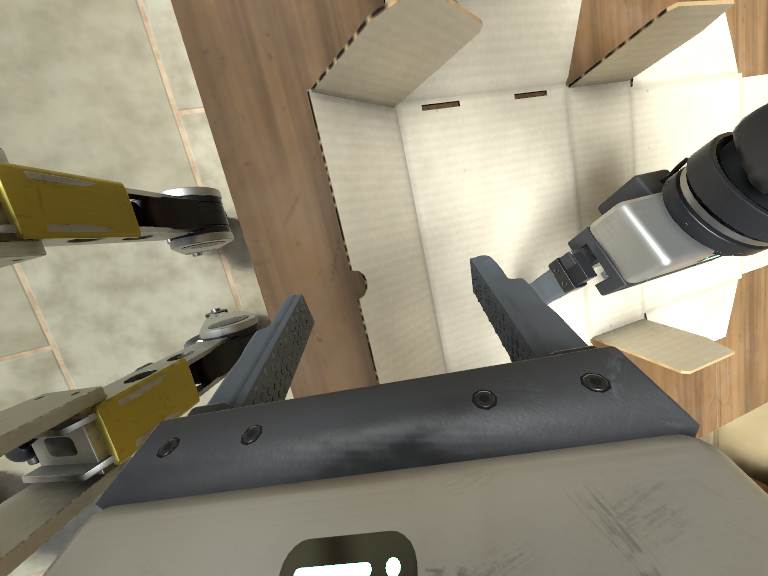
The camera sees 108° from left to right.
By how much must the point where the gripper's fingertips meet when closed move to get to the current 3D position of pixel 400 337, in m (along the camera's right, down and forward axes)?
(0.012, 0.039, 0.083)

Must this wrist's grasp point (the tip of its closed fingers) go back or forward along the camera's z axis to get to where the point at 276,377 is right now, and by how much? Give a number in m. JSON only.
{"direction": "back", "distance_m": 0.041}

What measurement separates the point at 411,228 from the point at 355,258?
6.8 cm

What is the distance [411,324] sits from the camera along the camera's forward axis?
0.245 metres

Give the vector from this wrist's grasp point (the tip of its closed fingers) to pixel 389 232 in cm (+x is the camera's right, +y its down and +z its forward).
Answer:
(0.3, -4.7, 7.6)

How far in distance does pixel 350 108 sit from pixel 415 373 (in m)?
0.217

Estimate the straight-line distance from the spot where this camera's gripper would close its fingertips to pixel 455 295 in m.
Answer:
0.136

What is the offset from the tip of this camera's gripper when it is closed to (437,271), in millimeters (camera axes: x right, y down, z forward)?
(48, -18, 110)

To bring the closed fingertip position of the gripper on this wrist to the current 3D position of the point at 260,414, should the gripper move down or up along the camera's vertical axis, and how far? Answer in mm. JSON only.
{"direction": "down", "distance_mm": 28}

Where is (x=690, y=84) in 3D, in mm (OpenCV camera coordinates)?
(342, -227, 314)

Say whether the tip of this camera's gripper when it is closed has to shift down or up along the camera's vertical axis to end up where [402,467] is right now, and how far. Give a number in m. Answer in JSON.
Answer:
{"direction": "down", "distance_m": 0.029}

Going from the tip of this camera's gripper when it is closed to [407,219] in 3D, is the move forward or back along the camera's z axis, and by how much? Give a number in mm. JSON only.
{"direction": "forward", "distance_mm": 91}

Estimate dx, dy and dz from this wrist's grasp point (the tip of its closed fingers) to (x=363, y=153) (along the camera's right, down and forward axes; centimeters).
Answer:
(-1.7, -10.4, 6.0)

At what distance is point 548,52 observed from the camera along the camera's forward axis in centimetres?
25.6

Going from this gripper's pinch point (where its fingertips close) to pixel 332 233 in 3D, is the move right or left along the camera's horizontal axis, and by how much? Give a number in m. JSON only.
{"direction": "left", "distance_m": 0.045}

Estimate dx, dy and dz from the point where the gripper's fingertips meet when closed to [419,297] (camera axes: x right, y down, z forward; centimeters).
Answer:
(3.0, 0.6, 9.9)

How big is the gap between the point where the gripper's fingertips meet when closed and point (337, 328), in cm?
11.0

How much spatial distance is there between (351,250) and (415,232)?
0.238ft

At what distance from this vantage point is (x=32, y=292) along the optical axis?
820 mm

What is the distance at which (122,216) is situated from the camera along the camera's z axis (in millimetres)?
342
